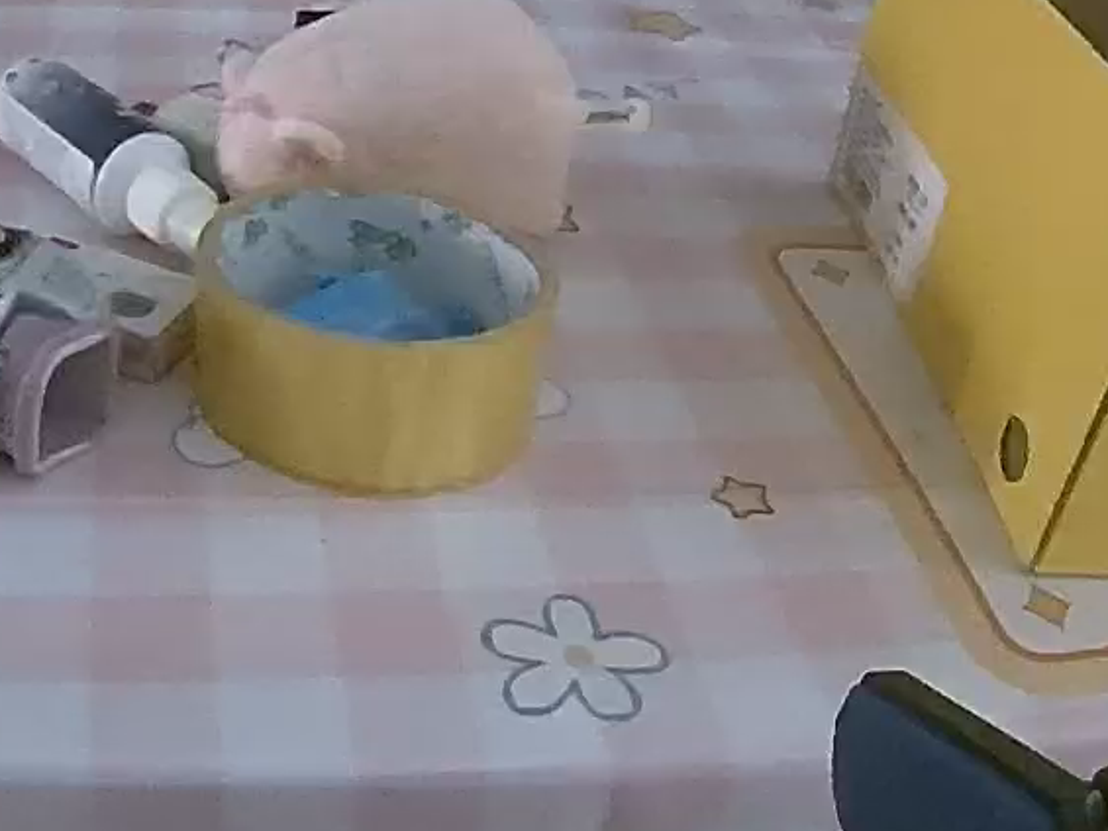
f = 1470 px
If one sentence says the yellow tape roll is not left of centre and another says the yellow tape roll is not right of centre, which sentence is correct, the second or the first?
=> The second
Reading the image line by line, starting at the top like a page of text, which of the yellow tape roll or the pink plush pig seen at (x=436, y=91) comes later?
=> The yellow tape roll
